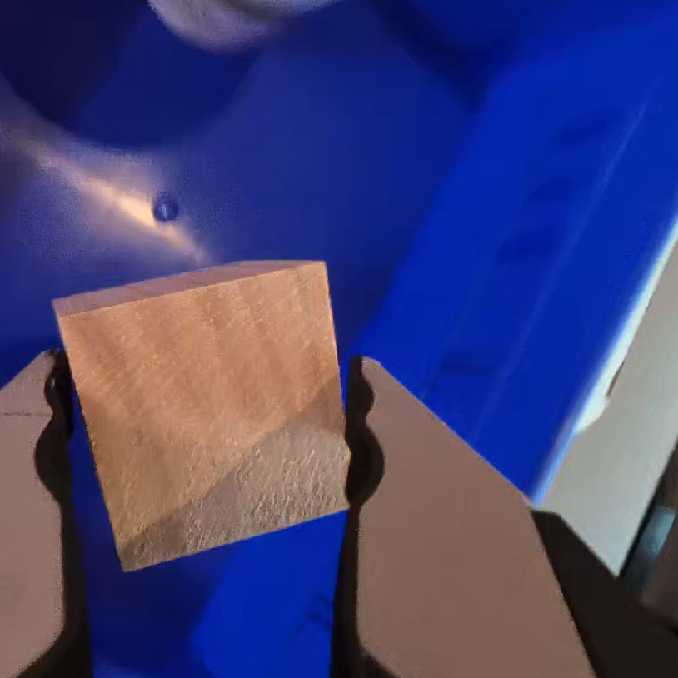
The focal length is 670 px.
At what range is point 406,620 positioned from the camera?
0.075 meters

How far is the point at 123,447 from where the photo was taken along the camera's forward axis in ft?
0.377

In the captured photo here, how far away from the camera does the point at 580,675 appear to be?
2.83 inches

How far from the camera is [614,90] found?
26.3 centimetres

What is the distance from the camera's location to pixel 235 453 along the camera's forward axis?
125 millimetres

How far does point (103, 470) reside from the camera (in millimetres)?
114

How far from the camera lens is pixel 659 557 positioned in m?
1.638

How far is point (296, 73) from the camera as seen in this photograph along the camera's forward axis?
26.5 centimetres

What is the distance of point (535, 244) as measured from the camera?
242mm
